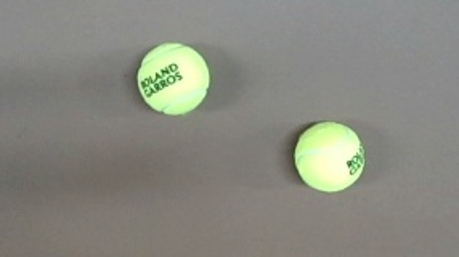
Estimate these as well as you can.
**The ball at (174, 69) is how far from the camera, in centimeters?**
58.6 cm

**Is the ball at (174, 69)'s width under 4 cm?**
no

